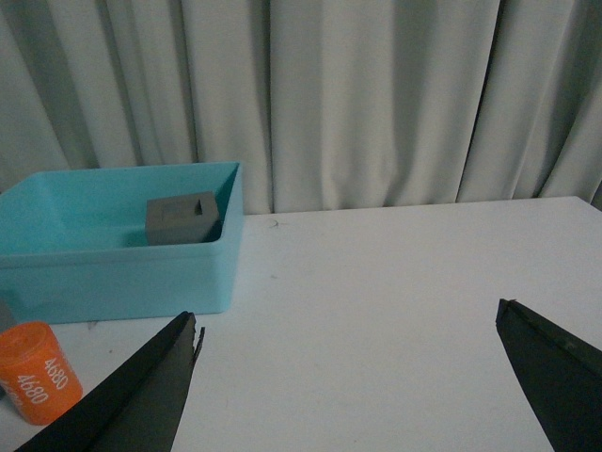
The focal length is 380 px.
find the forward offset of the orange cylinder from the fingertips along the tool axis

123 millimeters

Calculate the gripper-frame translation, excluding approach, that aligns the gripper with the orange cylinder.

221 millimeters left / 185 millimeters down

